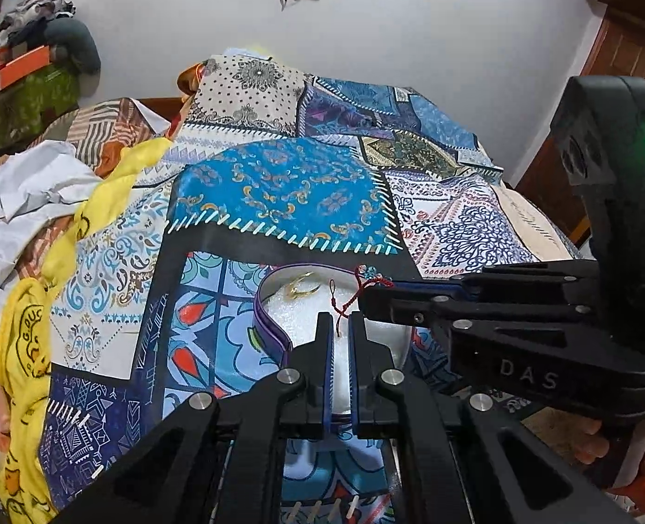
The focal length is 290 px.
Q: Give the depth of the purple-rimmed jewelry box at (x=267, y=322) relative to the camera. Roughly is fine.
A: 0.15 m
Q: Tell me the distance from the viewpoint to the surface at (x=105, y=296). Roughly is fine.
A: 0.19 m
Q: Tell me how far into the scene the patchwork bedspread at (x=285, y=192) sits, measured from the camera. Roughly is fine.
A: 0.28 m
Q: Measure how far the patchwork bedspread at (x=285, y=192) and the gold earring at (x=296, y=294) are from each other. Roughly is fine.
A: 0.14 m
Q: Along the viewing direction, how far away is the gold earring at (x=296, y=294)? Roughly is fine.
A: 0.18 m
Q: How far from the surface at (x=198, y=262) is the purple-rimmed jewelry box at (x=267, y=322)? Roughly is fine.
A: 0.08 m
